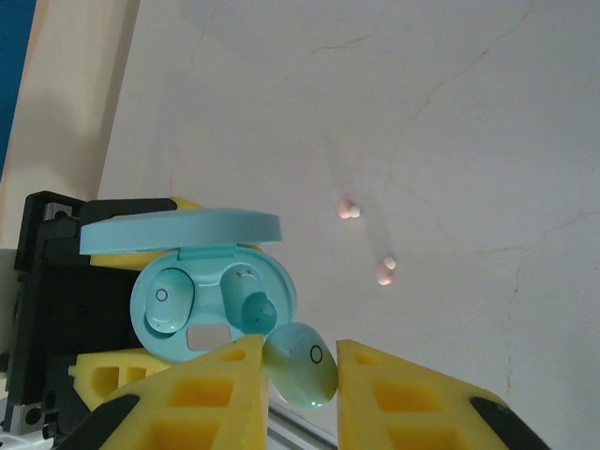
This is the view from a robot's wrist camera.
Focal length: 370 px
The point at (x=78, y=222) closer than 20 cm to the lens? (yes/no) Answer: yes
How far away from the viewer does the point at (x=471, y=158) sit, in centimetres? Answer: 33.2
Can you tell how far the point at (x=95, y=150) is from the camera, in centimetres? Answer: 70.0
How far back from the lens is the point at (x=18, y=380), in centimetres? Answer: 13.3
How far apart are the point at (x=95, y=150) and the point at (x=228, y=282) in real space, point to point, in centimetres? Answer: 70.1
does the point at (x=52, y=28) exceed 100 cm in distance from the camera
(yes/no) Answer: no
